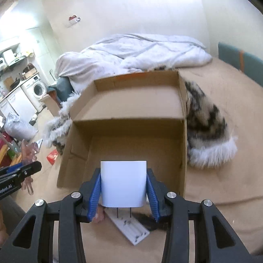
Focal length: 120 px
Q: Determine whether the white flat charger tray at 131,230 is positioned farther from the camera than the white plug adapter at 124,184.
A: Yes
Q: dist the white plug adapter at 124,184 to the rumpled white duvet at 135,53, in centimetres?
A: Looks like 121cm.
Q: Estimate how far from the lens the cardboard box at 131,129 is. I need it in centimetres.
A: Around 31cm.
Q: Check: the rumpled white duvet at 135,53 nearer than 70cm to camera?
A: No
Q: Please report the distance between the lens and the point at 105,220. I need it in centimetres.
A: I'd estimate 24cm.
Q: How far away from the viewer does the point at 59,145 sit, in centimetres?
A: It's roughly 40cm from the lens.
